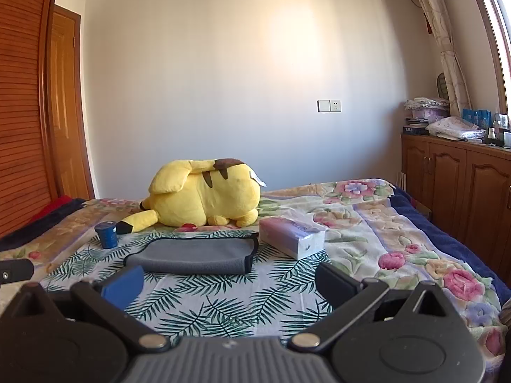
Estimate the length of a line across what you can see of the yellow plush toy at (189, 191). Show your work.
True size ~ 21.0 cm
Opposite edges: (188, 160), (191, 223)
Size in the image = sqrt((191 - 188)**2 + (223 - 160)**2) = 63 px
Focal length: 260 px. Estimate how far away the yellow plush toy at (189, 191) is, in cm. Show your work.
Depth = focal length * true size / size in the image = 260 * 21.0 / 63 = 86.7 cm
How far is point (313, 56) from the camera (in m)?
1.520
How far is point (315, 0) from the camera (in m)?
1.376
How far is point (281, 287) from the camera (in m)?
0.453
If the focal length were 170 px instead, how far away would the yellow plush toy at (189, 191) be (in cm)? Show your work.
Depth = focal length * true size / size in the image = 170 * 21.0 / 63 = 56.7 cm
